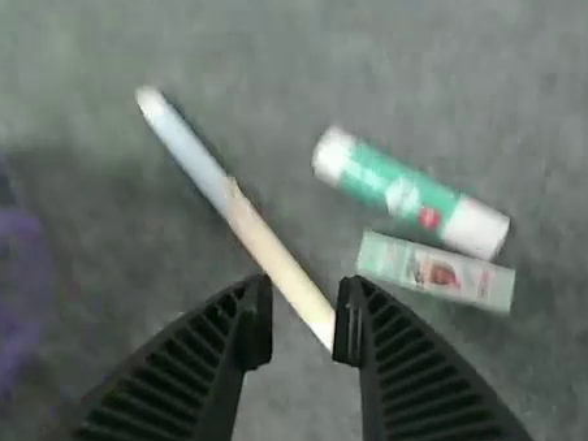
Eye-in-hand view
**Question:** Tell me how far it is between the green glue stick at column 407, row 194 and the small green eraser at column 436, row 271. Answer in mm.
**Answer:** Approx. 33mm.

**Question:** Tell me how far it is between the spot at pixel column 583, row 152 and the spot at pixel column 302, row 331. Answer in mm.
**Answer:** Approx. 146mm.

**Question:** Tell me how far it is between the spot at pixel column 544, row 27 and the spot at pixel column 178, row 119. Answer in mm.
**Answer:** Approx. 180mm.

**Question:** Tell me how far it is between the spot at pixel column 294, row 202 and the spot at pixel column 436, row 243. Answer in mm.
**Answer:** Approx. 62mm.

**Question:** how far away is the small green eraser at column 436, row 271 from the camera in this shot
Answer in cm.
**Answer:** Approx. 22.3cm.

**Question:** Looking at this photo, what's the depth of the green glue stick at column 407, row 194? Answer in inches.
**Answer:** Approx. 9.2in.

